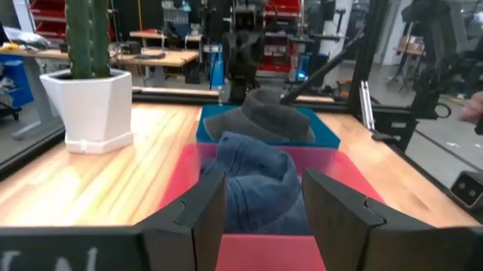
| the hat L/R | right |
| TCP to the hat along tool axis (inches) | 11.8 |
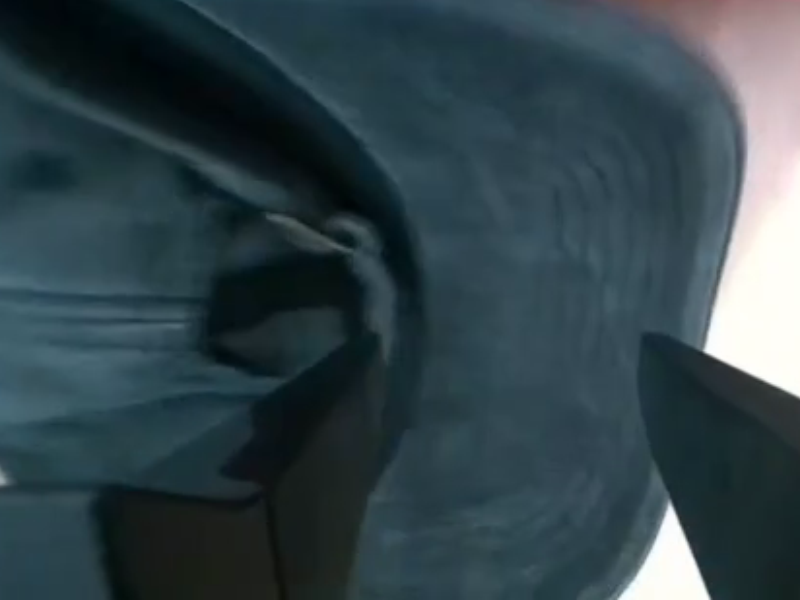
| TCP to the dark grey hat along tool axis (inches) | 2.4 |
